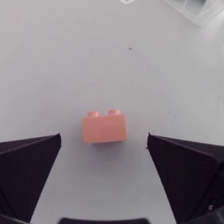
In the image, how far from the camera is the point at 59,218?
11.3 centimetres

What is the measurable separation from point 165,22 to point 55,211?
26.6 centimetres

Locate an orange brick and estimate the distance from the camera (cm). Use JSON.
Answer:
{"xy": [105, 127], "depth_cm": 10.0}

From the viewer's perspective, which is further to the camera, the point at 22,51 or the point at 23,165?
the point at 22,51

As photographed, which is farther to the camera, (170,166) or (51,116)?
(51,116)

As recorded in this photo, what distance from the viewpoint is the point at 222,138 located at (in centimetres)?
12.3

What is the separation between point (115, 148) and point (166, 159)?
5.7 cm

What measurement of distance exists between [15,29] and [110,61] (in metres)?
0.177

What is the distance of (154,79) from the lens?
0.454 ft

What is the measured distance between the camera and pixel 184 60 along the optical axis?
0.142 meters

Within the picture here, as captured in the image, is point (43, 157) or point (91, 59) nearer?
point (43, 157)

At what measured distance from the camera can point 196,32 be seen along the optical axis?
15.0 cm

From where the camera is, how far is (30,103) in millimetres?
138

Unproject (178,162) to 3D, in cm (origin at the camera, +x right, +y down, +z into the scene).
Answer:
(3.6, 2.7, 6.7)

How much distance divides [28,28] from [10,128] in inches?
5.93

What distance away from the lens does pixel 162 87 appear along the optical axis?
0.448 ft

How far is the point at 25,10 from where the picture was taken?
17.2cm

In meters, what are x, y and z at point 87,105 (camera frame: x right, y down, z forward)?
(-0.024, -0.006, 0.135)
